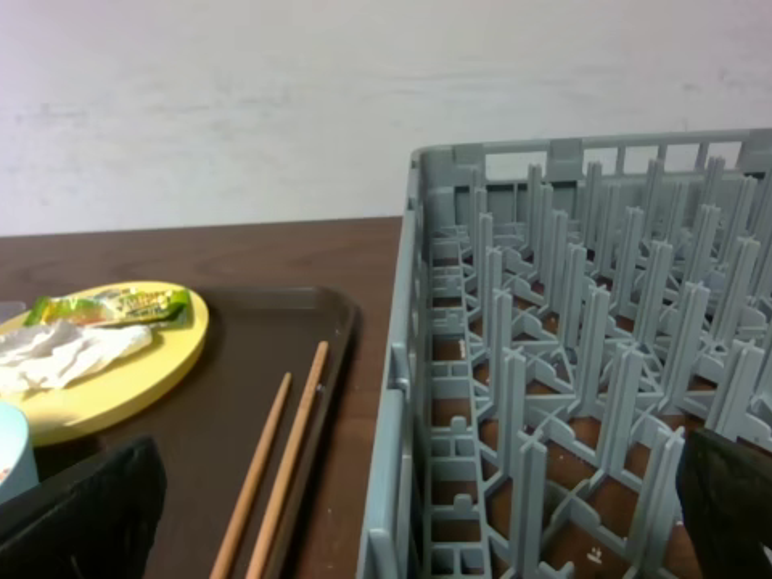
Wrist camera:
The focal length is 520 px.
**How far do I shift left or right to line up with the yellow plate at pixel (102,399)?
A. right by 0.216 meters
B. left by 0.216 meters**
B

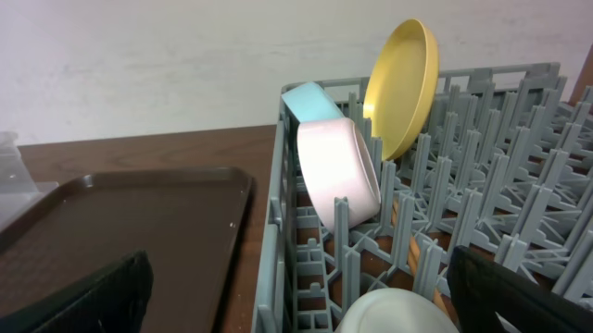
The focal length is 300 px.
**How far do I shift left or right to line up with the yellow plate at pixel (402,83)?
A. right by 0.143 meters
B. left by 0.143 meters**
A

